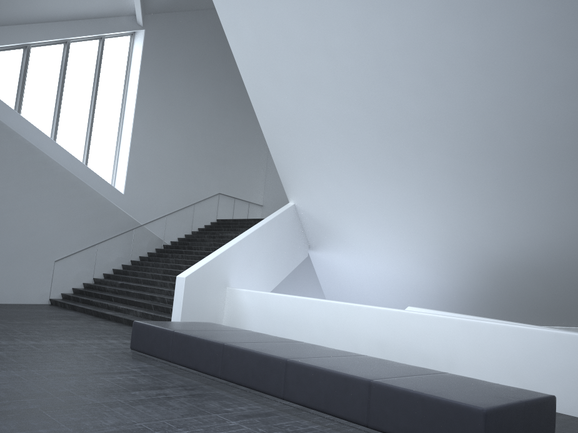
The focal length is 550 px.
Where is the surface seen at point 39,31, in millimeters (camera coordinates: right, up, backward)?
(-7156, 5309, -15748)

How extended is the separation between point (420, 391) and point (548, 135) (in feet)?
18.0

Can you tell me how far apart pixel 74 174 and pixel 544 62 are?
1368 centimetres

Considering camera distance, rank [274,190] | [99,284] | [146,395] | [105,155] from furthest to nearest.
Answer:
[274,190] → [105,155] → [99,284] → [146,395]

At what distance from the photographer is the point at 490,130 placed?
946cm

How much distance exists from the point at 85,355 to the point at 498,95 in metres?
7.57

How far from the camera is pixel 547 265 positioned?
10.9 meters

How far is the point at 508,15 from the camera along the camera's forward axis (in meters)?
7.74

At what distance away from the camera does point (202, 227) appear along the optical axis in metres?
22.3

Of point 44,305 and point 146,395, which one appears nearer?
point 146,395

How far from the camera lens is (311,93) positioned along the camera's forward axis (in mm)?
12276

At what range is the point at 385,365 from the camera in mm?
6429

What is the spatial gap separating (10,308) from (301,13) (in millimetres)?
10129

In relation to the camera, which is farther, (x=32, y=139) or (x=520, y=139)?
(x=32, y=139)

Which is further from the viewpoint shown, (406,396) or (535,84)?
(535,84)

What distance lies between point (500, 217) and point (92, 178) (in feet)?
40.7

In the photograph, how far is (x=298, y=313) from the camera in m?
11.3

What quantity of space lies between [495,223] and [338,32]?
4.85m

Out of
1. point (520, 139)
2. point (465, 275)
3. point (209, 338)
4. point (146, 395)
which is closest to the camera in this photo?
point (146, 395)

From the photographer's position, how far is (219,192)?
2318 centimetres

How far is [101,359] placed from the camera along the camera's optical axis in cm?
816

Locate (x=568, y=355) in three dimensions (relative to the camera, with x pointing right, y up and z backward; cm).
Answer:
(379, -189, -759)

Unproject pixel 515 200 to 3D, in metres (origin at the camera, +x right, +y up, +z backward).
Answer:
(4.16, 0.29, -10.25)
